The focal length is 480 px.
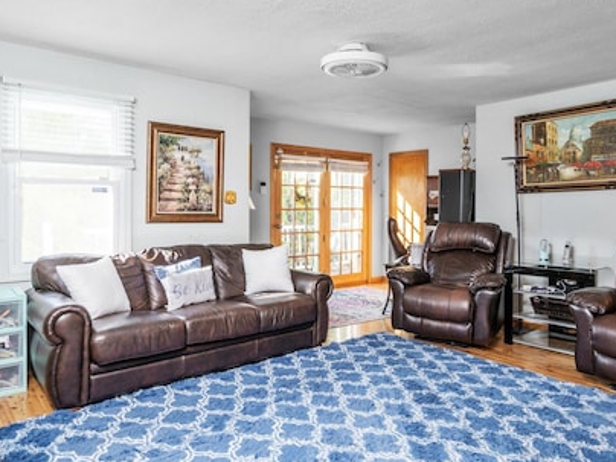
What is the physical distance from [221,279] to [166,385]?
3.61 feet

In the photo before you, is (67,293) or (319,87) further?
(319,87)

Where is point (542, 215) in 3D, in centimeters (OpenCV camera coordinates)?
(239, -16, 478)

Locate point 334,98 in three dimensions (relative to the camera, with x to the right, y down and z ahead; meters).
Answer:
(0.30, -1.46, 5.16)

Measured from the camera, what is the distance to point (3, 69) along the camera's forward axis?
3.58 m

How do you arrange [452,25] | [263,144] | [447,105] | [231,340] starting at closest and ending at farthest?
[452,25]
[231,340]
[447,105]
[263,144]

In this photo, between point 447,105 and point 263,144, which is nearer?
point 447,105

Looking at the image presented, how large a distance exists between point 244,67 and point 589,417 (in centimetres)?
353

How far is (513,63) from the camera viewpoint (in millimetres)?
3755

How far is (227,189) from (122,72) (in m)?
1.40

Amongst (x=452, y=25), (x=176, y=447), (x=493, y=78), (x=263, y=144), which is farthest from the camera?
(x=263, y=144)

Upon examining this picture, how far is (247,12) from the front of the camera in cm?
290

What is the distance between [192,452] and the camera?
2393 millimetres

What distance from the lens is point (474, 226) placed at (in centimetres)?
475

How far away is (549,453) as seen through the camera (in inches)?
90.8

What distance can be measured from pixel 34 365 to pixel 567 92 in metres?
5.03

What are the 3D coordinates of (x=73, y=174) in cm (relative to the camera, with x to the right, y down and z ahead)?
(-187, -46, 393)

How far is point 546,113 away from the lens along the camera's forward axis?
463 centimetres

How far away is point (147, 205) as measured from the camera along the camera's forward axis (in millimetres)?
4271

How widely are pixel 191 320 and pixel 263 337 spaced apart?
2.07ft

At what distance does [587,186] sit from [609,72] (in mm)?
1046

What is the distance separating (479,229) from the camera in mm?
4685

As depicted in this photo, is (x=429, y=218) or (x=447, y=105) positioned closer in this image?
(x=447, y=105)
